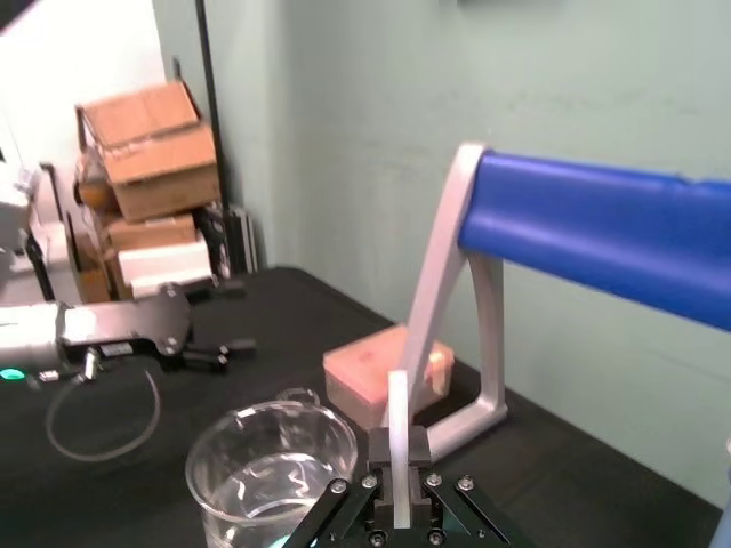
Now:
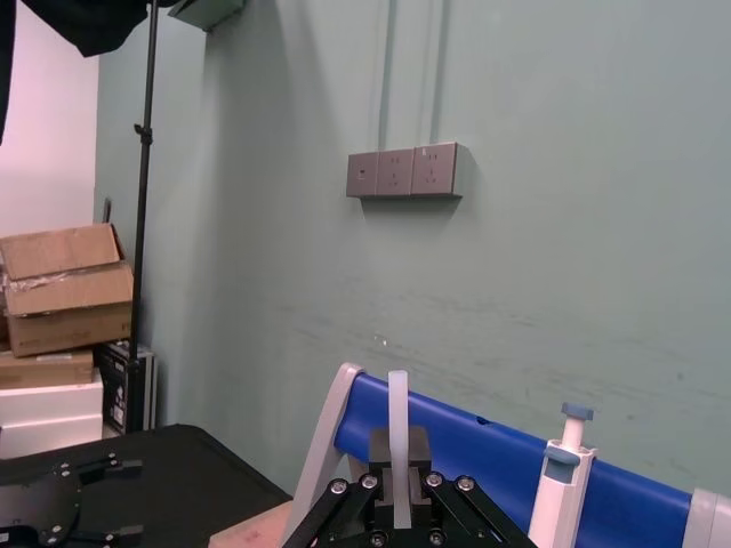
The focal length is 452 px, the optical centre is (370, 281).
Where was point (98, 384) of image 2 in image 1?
[202, 243]
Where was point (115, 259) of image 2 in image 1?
[194, 119]
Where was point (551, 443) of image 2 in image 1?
out of view
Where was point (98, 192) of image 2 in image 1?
[166, 51]
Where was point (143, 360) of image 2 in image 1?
[238, 218]
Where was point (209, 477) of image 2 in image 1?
[315, 310]
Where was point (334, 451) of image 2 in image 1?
[457, 253]
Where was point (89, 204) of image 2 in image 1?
[159, 65]
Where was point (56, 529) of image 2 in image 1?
[172, 341]
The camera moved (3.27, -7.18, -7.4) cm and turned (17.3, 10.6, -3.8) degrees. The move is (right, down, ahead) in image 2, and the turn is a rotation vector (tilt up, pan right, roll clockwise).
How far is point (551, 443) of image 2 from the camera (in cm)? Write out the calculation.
Match in image 1: out of view, so can't triangulate
Estimated depth ≈ 27.4 cm
